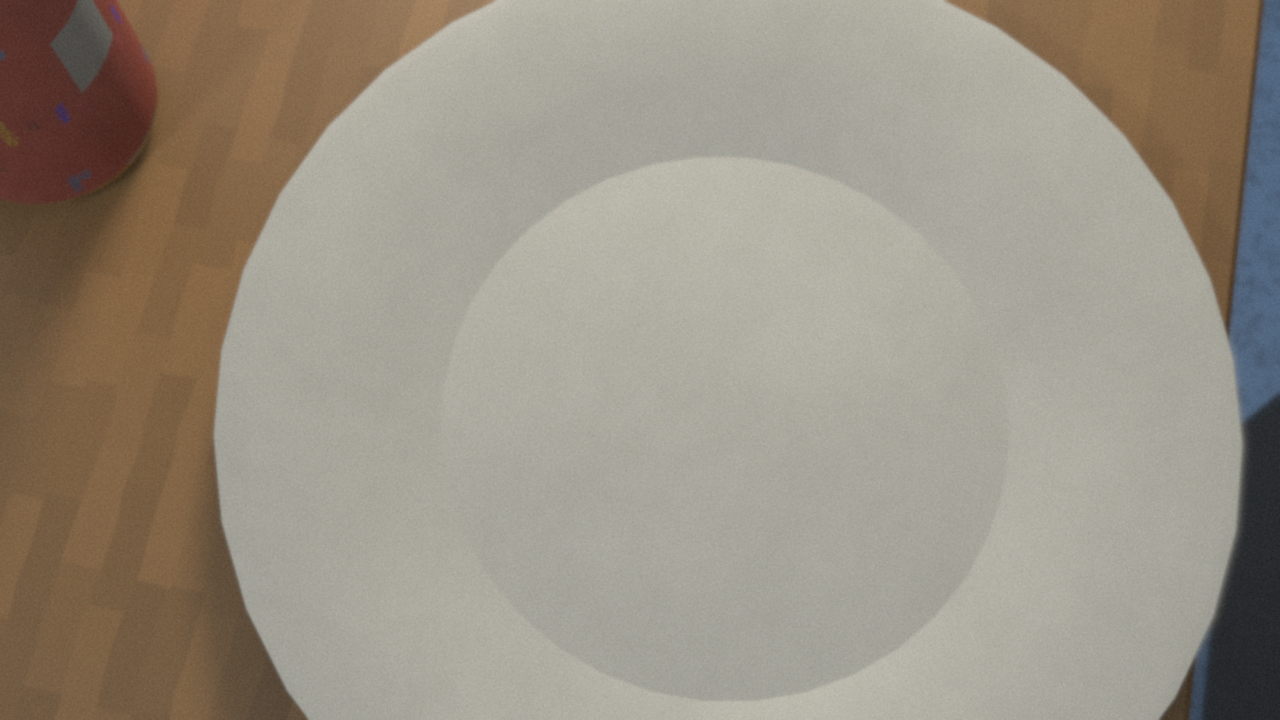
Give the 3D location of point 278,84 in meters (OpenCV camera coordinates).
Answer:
(-0.089, -0.068, 0.418)

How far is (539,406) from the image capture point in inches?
15.28

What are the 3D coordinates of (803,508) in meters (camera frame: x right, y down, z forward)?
(0.037, 0.033, 0.381)

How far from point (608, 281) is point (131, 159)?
0.388 feet

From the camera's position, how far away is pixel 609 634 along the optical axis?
0.372 metres

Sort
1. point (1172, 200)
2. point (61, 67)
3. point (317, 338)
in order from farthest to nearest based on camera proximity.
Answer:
point (1172, 200) → point (317, 338) → point (61, 67)

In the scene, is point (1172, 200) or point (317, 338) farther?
point (1172, 200)

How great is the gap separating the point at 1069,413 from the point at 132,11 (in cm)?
24.8

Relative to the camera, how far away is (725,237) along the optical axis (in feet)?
1.317

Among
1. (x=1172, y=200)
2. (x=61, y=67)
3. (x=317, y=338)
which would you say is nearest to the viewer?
(x=61, y=67)

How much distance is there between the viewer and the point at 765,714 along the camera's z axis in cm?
36.5

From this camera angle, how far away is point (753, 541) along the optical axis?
0.378m

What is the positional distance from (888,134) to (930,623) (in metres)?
0.116

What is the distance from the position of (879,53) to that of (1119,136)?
0.195ft

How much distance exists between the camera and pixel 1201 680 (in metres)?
1.235

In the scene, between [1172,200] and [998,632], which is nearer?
[998,632]

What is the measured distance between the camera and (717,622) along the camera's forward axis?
1.222ft

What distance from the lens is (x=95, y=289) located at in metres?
0.401

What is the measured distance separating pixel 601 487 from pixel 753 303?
0.057 meters

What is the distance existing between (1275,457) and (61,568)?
0.980 m

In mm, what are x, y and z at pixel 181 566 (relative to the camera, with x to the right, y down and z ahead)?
(-103, 46, 380)

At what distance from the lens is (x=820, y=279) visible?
0.398m

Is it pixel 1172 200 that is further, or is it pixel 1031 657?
pixel 1172 200
